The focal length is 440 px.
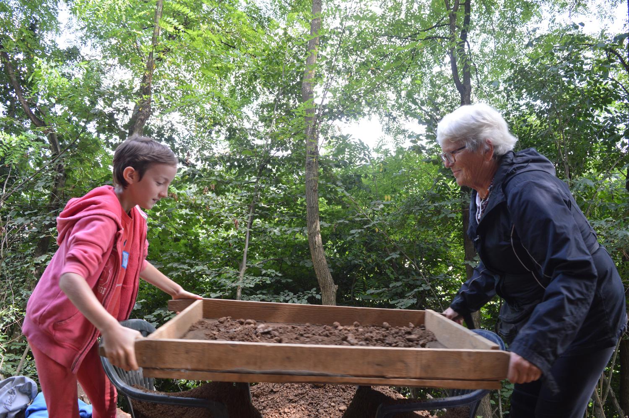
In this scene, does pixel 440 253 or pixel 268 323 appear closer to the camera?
pixel 268 323

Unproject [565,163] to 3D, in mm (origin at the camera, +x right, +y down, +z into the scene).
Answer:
(2369, -428, 4164)

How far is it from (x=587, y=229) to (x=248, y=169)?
3.57m

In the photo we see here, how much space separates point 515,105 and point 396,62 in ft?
5.18

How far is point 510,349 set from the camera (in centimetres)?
133

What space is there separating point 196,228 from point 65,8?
213 inches

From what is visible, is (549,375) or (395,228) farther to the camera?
(395,228)

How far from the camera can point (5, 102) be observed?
7.87m

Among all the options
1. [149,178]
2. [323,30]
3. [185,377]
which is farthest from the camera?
[323,30]

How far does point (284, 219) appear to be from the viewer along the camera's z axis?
4793 millimetres

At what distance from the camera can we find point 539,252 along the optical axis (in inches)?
56.9

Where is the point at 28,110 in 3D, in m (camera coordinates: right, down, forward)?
(-4.35, -1.50, 6.71)

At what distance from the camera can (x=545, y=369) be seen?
4.30ft

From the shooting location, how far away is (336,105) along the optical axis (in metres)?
4.21

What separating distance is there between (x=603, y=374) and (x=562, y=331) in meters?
4.12

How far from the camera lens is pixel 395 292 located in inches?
178

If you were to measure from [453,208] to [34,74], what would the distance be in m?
4.66

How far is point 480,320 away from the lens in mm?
4543

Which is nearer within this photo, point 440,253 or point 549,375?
point 549,375

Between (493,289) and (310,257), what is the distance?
9.93 feet

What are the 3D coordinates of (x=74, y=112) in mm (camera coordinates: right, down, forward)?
(-2796, -1123, 5129)

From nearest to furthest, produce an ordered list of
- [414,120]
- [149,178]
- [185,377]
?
1. [185,377]
2. [149,178]
3. [414,120]

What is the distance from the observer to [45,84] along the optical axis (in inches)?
187
